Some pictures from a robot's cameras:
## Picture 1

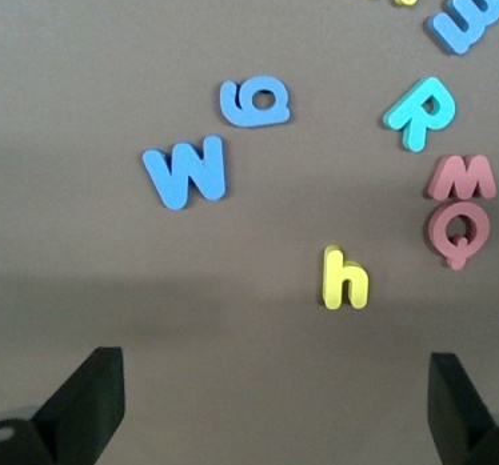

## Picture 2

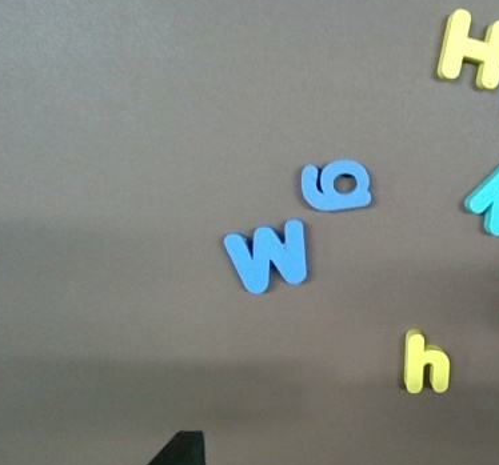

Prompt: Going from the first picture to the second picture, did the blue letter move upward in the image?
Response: no

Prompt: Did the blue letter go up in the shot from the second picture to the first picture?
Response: yes

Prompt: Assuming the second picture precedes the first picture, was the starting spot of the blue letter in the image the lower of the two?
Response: yes

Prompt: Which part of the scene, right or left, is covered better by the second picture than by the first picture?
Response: left

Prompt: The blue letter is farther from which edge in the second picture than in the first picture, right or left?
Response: left

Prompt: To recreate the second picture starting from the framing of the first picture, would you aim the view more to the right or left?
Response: left

